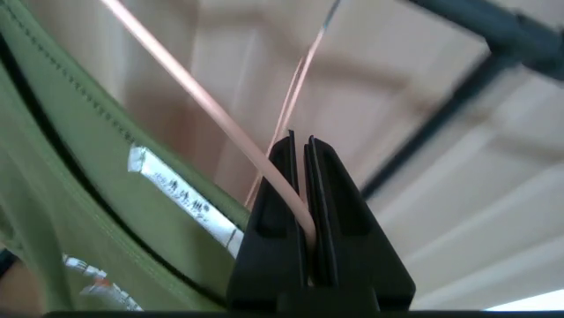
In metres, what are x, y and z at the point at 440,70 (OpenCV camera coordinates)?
(0.267, -0.151, 0.472)

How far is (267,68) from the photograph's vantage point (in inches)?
19.57

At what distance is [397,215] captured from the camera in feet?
2.730

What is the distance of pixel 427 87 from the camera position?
0.498 m

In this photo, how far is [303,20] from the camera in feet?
1.400

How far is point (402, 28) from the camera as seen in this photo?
0.422m

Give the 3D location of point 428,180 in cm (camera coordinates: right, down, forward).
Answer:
(37.0, 4.8, 70.8)

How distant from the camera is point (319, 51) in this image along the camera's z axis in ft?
1.511

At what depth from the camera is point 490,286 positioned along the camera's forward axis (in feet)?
2.850

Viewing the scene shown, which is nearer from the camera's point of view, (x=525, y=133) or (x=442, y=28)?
(x=442, y=28)

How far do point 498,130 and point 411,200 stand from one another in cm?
27.0

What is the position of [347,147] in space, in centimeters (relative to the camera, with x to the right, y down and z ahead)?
(14.5, -2.8, 61.4)

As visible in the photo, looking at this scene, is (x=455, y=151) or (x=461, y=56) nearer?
(x=461, y=56)

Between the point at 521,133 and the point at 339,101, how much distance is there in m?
0.400

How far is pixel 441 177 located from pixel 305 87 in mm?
429

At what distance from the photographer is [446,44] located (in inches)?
17.29

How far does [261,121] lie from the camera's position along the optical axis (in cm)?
58.5

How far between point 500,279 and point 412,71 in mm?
750

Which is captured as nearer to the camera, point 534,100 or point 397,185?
point 534,100

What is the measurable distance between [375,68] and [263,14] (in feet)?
0.661

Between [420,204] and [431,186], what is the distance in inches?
3.21
